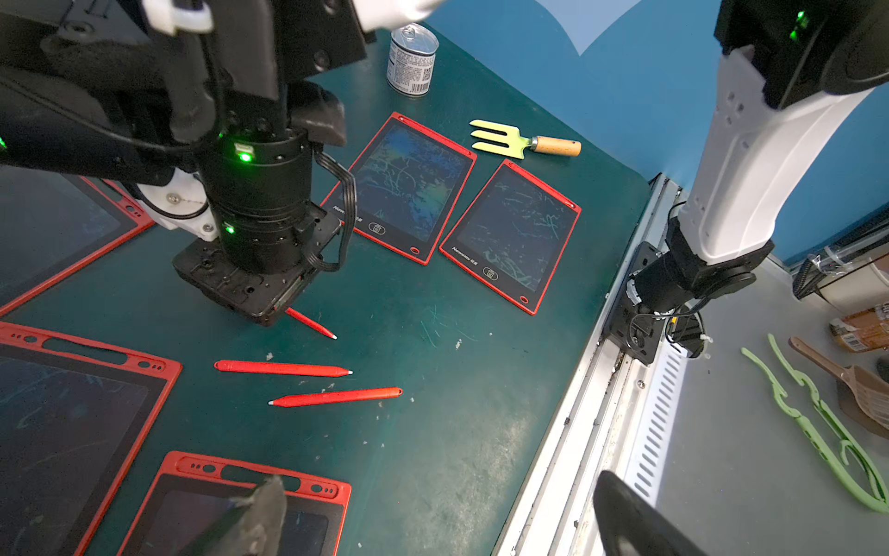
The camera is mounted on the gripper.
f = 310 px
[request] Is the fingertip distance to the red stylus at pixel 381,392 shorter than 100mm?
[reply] No.
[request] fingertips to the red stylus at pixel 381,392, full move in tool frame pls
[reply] 54mm left, then 116mm down, then 165mm forward.
